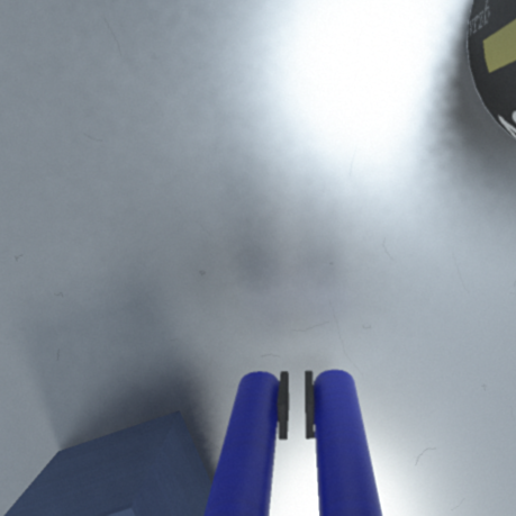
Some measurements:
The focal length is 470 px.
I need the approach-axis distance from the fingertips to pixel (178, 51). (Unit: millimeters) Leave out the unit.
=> 32
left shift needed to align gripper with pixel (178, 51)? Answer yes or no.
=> Yes.
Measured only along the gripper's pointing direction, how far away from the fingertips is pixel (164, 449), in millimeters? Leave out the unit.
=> 6
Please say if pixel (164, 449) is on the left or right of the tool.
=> left
